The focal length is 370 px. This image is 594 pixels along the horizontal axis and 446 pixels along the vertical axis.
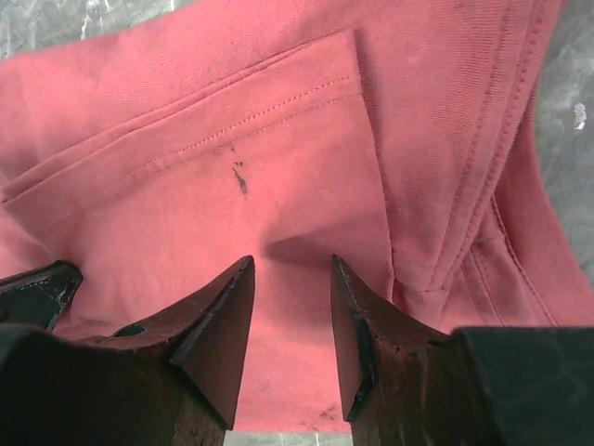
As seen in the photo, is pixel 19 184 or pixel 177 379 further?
pixel 19 184

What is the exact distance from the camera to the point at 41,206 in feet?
0.599

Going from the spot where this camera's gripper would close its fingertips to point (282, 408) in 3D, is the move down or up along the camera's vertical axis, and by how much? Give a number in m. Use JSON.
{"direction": "down", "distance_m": 0.078}

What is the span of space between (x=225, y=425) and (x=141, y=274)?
0.353 ft

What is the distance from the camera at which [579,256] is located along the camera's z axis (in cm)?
13.8

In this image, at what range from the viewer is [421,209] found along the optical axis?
132 mm

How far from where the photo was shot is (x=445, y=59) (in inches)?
4.49

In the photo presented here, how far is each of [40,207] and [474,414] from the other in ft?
0.701

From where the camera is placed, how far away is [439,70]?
116 mm

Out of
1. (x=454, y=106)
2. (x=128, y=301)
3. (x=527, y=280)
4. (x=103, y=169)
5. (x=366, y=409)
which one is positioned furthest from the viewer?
(x=128, y=301)

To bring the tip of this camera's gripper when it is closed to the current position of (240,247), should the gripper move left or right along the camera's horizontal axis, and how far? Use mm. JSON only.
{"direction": "left", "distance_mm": 23}

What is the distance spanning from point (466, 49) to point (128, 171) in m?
0.143

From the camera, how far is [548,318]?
5.57 inches

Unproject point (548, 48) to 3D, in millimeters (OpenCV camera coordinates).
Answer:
(81, -57, 119)

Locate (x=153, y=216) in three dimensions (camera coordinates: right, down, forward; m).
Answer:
(-0.071, -0.002, 0.172)

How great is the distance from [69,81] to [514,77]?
17.3cm

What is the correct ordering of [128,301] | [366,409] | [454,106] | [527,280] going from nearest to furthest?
[366,409]
[454,106]
[527,280]
[128,301]

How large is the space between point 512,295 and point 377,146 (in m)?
0.078

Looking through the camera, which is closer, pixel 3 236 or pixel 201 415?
pixel 201 415

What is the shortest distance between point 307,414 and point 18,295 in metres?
0.159

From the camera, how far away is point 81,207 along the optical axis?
7.13 inches

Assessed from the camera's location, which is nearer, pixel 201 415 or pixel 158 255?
pixel 201 415

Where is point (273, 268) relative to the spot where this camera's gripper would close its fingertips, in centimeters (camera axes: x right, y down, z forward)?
(-0.8, 0.2, 0.9)

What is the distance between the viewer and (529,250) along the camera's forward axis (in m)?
0.135

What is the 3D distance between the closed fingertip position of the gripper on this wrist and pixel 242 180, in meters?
0.041

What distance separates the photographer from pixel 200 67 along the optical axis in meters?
0.137

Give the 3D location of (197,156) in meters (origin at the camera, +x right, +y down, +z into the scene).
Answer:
(-0.045, -0.027, 0.154)
